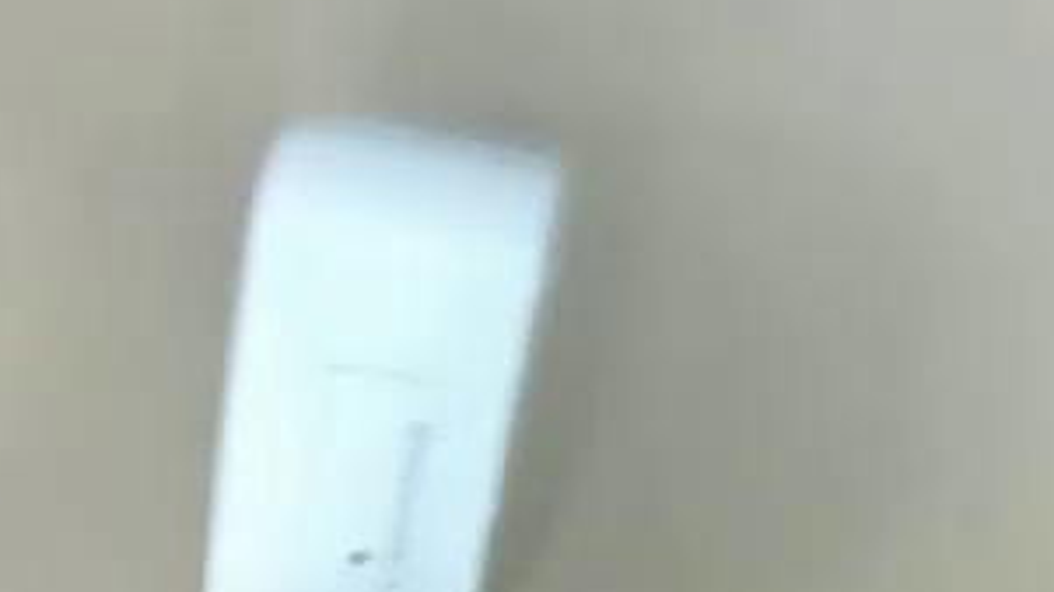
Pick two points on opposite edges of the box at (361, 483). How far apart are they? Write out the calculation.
Physical size ≈ 5.0 cm
Edges: (214, 459), (497, 506)
Apparent size = √((497 - 214)² + (506 - 459)²) = 287 px
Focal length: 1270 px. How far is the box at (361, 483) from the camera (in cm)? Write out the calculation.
Depth = focal length × physical size / apparent size = 1270 × 5.0 / 287 = 22.1 cm
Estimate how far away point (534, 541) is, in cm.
29.3
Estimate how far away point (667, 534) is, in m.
0.289
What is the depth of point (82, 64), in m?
0.271
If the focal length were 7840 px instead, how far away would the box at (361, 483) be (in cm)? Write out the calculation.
Depth = focal length × physical size / apparent size = 7840 × 5.0 / 287 = 136.6 cm
